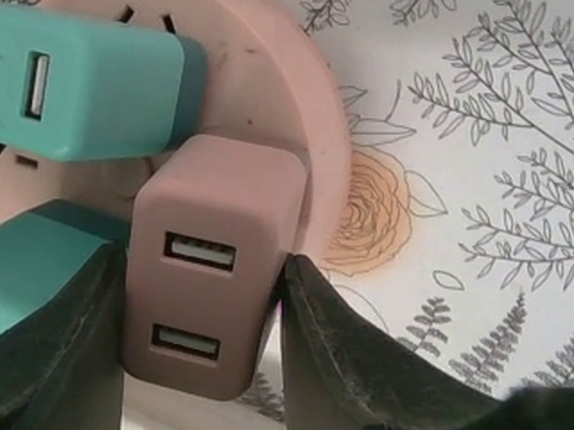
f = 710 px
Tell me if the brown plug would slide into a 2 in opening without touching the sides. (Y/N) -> Y
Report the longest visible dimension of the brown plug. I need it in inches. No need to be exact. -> 2 in
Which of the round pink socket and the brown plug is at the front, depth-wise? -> the brown plug
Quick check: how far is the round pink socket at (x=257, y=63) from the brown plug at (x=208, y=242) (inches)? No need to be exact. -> 2 in
